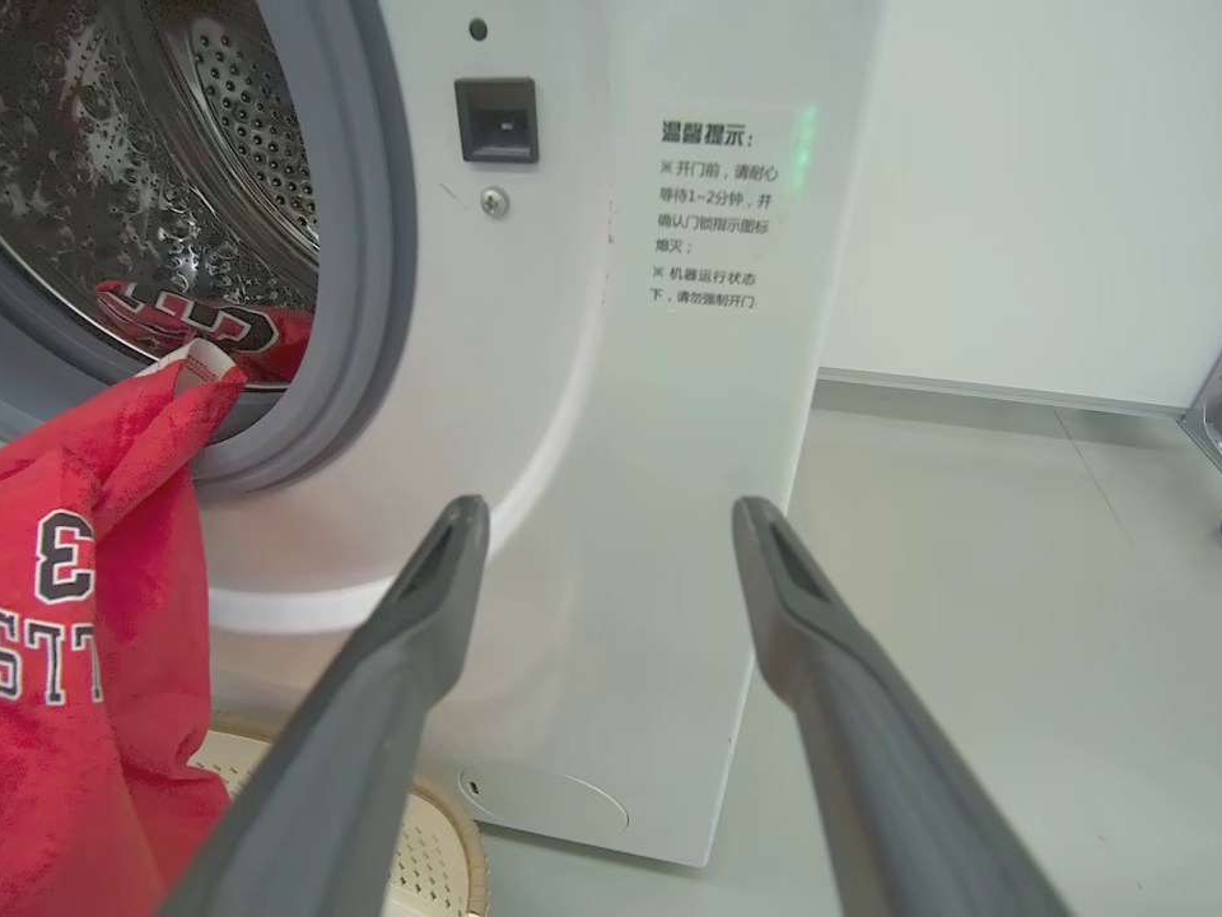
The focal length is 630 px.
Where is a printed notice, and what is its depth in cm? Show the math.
Pixel: (718, 186)
Edges: (709, 309), (719, 116)
Apparent span = √((719 - 709)² + (309 - 116)²) = 193 px
Actual span ≈ 4.6 cm
Distance from the camera = focal length × actual span / apparent span = 630 × 4.6 / 193 = 15.0 cm
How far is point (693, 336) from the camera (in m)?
0.173
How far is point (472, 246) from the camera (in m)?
0.189
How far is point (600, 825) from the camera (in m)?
0.382
